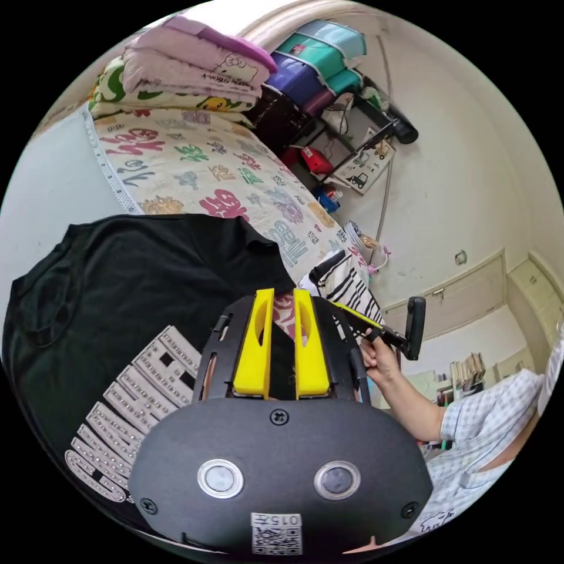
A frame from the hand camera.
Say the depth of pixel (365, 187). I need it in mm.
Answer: 1550 millimeters, roughly.
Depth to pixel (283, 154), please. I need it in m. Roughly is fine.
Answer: It's about 1.32 meters away.
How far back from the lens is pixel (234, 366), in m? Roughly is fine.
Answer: Estimated at 0.07 meters.
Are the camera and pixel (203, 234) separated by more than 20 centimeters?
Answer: Yes.
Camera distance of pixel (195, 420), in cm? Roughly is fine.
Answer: About 4 centimeters from the camera.
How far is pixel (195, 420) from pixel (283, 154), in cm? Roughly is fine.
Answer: I'd say 187 centimeters.
